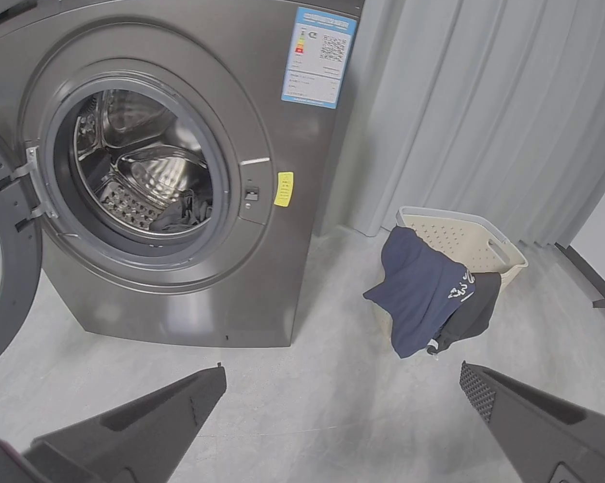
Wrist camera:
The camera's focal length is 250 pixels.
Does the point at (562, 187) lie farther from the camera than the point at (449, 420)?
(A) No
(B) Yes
(B)
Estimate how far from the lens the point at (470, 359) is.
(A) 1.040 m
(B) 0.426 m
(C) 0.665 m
(C)
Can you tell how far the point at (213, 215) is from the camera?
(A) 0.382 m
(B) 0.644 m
(A)
